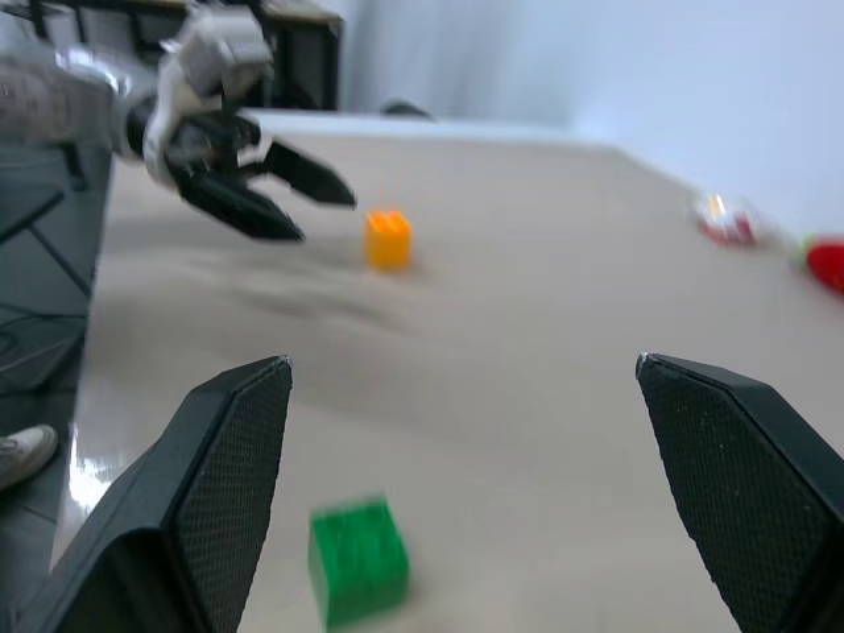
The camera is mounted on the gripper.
* **nearer to lens (the green cube located at 356,562 / the yellow-orange cube located at 385,239):** The green cube.
* **the yellow-orange cube located at 385,239 measured width:** 39 millimeters.
* **the yellow-orange cube located at 385,239–the green cube located at 356,562 distance:** 270 millimeters.
